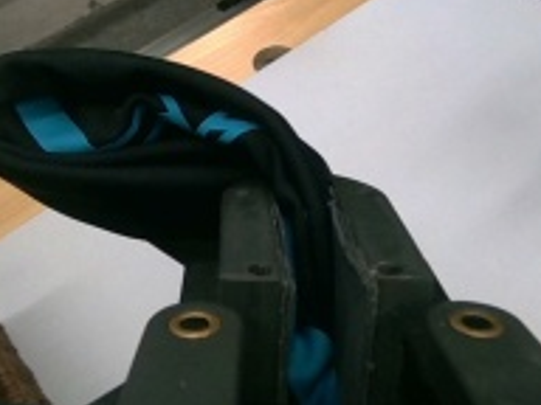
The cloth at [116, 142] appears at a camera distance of 118 millimetres.
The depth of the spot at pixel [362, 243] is 84 millimetres.
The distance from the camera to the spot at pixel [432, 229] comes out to 490 millimetres.
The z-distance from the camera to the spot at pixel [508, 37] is 616 millimetres.
